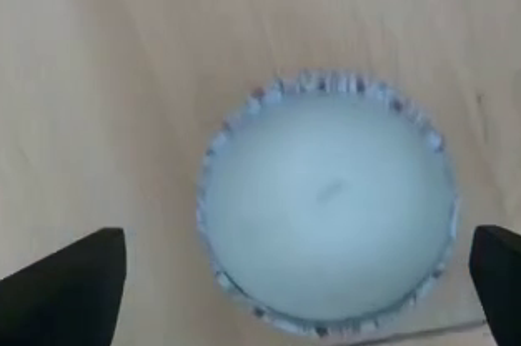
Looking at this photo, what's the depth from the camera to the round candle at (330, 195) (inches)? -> Roughly 5 inches.
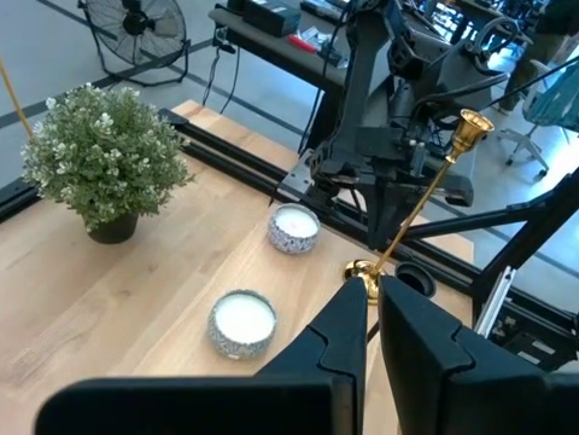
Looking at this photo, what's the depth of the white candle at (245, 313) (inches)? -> Roughly 14 inches.
